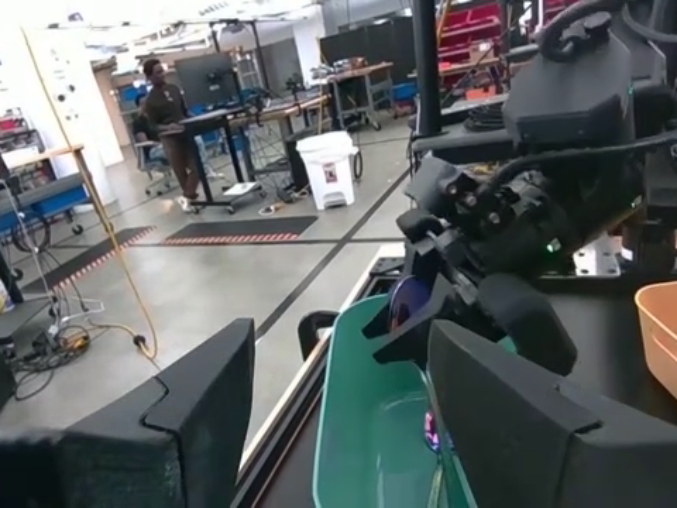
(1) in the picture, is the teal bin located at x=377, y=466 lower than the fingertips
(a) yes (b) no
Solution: a
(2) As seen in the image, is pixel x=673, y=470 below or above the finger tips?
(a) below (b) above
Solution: a
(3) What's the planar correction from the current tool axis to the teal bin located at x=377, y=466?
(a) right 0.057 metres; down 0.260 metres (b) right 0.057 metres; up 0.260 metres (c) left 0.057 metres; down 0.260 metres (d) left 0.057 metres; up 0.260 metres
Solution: a
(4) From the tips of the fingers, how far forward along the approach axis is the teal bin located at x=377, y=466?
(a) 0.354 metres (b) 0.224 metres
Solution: b
